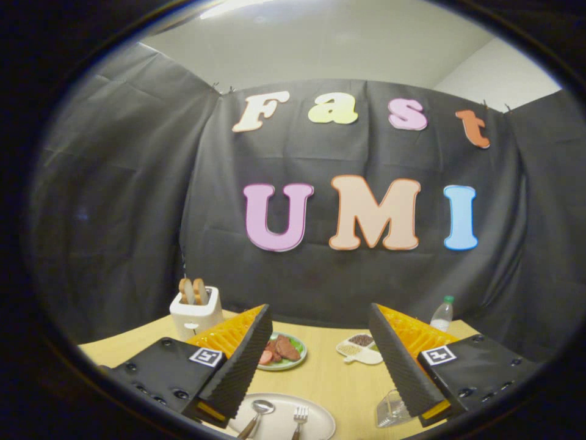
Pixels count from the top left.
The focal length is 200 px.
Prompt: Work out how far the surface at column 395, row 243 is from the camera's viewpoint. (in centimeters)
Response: Roughly 68.8 cm.

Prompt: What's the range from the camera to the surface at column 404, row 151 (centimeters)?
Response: Roughly 73.3 cm.

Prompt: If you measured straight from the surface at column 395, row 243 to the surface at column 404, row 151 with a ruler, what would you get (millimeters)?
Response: Roughly 466 mm.

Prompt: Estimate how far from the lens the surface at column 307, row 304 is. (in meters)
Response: Roughly 0.746 m.

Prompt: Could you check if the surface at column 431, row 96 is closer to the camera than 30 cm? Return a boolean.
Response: False

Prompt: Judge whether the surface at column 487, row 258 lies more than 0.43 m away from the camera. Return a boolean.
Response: True

